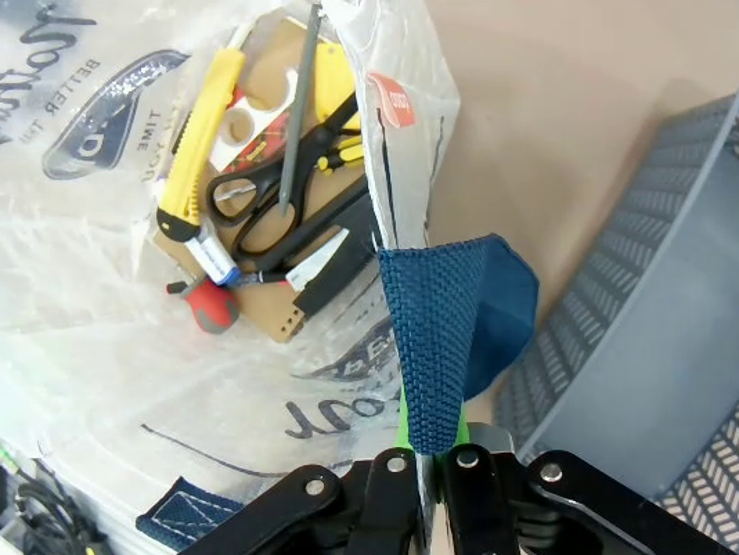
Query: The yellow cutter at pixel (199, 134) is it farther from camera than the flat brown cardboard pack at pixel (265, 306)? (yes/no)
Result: no
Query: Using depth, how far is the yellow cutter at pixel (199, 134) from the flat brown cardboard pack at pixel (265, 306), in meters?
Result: 0.133
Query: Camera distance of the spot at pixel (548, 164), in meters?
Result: 0.337
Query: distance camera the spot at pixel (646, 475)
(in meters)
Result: 0.375
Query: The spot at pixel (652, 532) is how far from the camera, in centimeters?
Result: 7.4
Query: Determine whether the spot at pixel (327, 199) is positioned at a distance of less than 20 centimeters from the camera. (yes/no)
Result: no
